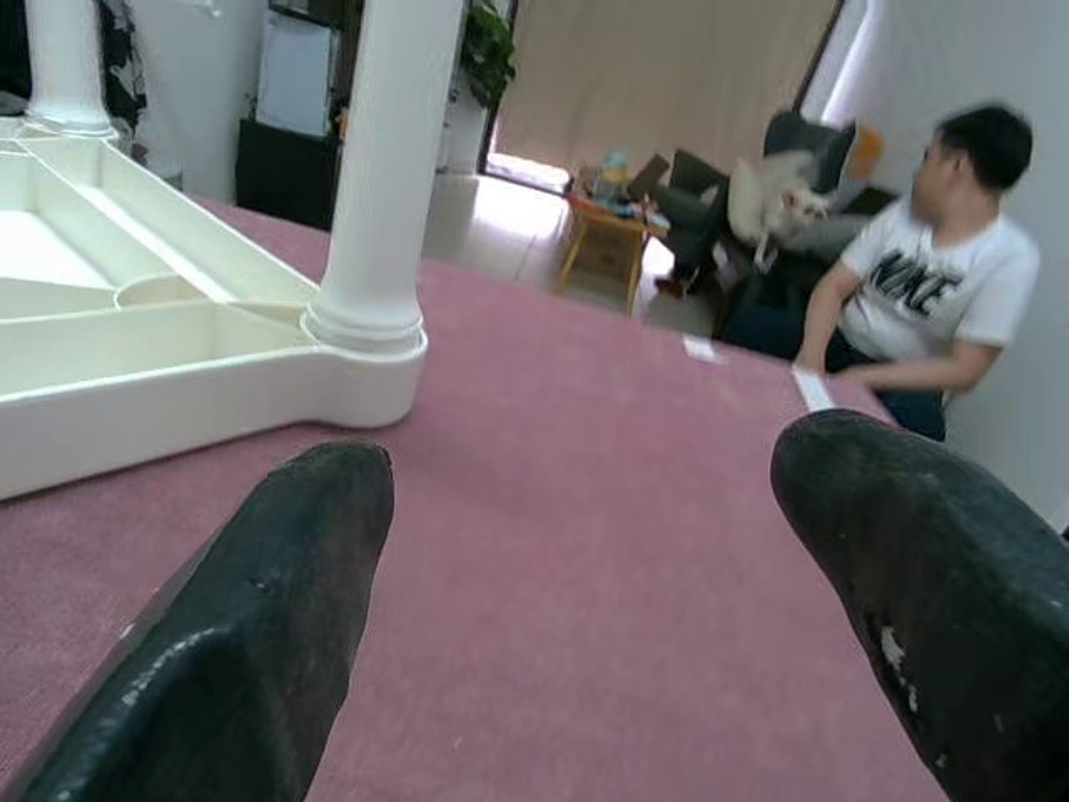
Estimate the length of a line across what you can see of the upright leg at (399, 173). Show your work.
Physical span ≈ 4.1 cm
Opposite edges: (341, 166), (434, 178)
Apparent span = sqrt((434 - 341)^2 + (178 - 166)^2) = 94 px
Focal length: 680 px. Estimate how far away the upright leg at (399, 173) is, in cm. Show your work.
Distance = focal length * physical span / apparent span = 680 * 4.1 / 94 = 29.7 cm
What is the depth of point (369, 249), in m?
0.306
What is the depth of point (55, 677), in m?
0.197
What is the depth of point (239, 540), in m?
0.066
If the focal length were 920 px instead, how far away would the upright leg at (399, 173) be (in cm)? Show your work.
Distance = focal length * physical span / apparent span = 920 * 4.1 / 94 = 40.1 cm
